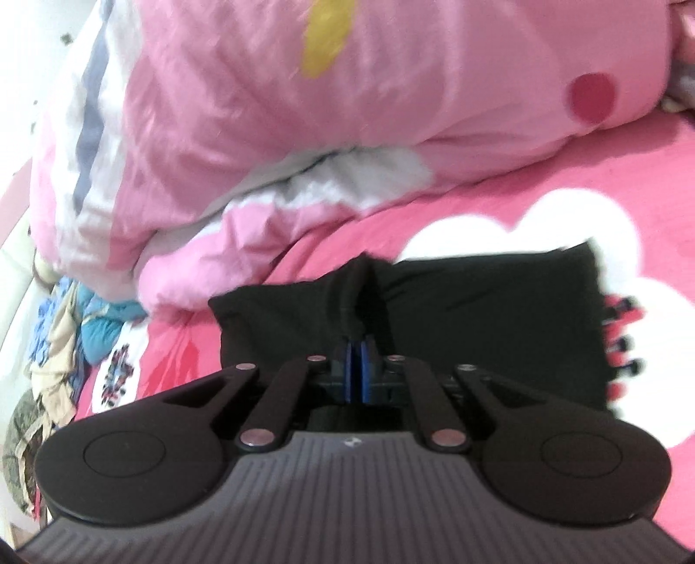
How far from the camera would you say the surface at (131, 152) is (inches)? Roughly 10 in
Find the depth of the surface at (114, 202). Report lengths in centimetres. Roughly 27 cm
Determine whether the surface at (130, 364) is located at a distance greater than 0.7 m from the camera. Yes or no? No
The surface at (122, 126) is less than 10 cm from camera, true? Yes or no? No
